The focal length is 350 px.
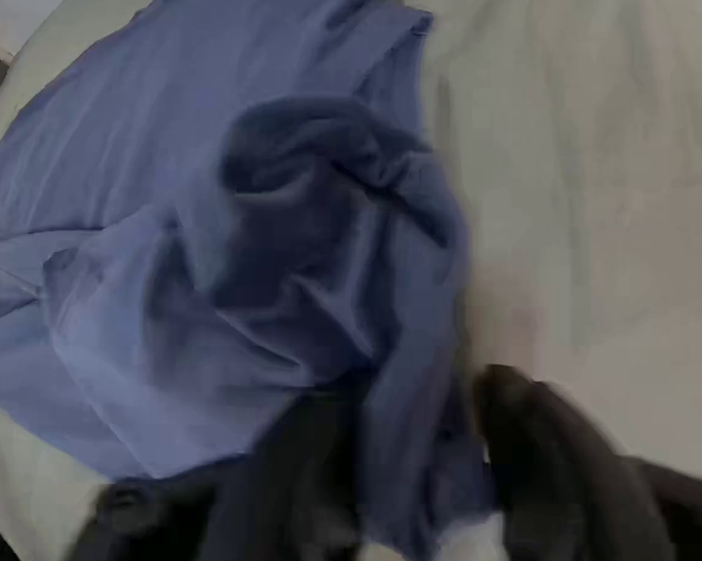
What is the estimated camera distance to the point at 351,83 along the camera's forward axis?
13.2cm

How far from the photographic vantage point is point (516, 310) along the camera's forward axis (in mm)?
108

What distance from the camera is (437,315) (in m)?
0.11

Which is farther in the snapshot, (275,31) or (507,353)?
(275,31)

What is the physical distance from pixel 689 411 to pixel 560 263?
0.259 ft

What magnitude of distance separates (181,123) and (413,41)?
0.13m

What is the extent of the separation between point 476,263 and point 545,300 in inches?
1.07

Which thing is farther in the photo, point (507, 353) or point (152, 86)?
point (152, 86)

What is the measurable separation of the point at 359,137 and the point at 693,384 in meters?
0.16

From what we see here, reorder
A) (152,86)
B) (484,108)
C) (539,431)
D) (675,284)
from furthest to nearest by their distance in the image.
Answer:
(152,86) > (484,108) > (675,284) > (539,431)

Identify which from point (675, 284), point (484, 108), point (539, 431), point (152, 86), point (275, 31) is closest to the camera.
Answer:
point (539, 431)

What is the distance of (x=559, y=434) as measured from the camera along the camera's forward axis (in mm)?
66

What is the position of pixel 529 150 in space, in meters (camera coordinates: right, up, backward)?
(0.066, 0.048, -0.113)

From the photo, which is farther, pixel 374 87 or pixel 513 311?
pixel 374 87

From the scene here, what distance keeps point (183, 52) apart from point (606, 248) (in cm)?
25.2

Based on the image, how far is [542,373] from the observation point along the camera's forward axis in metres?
0.10

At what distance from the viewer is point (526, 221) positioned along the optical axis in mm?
110

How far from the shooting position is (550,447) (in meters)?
0.06

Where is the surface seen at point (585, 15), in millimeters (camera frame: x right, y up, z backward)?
(111, 131, -111)

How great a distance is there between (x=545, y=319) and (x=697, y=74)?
0.493 feet

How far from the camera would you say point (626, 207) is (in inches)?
3.87

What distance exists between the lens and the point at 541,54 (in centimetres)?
11.6

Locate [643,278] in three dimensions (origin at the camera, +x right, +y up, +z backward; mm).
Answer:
(101, -3, -94)
